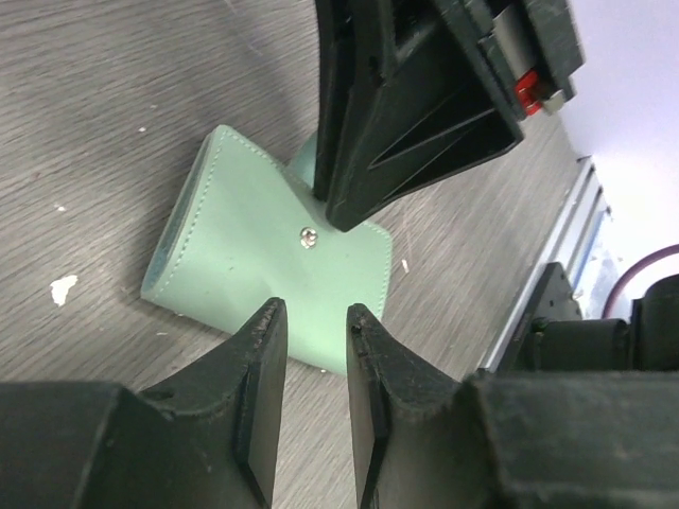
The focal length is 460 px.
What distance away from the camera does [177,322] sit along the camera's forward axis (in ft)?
0.566

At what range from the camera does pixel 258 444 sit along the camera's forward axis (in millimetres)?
90

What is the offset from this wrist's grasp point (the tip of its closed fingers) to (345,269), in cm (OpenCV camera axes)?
(1.1, -1.2, 5.6)

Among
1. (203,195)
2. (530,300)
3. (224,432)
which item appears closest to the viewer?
(224,432)

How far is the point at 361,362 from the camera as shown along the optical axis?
0.323ft

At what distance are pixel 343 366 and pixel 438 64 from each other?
0.424 feet

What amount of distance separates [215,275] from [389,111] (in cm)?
8.2

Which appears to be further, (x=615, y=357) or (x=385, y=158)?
(x=615, y=357)

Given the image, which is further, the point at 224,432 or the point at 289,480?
the point at 289,480

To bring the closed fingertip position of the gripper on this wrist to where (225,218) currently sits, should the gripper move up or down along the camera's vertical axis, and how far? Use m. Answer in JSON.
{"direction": "up", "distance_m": 0.032}

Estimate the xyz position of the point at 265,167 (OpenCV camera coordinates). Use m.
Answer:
(-0.030, -0.035, 0.183)

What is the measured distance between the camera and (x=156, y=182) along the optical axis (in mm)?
176

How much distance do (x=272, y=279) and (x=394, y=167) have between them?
2.49 inches

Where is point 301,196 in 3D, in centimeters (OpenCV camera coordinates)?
(-1.6, -2.4, 19.4)

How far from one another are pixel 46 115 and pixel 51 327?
72 millimetres

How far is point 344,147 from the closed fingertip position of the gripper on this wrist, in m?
0.059

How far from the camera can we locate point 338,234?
205 mm

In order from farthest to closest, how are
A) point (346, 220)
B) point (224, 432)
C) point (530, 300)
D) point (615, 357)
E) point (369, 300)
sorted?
point (530, 300)
point (615, 357)
point (369, 300)
point (346, 220)
point (224, 432)

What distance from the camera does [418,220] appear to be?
29.5 cm

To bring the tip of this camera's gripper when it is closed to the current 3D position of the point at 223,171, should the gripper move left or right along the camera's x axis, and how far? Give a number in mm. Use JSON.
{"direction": "left", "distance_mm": 35}

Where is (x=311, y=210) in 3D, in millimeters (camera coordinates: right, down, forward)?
(-12, -19, 196)

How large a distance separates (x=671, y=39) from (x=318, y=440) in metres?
0.510

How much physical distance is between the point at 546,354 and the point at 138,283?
0.294 m

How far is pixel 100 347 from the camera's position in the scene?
0.152m

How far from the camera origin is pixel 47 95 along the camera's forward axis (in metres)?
0.152

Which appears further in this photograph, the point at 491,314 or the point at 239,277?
the point at 491,314

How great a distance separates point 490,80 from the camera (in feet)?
0.449
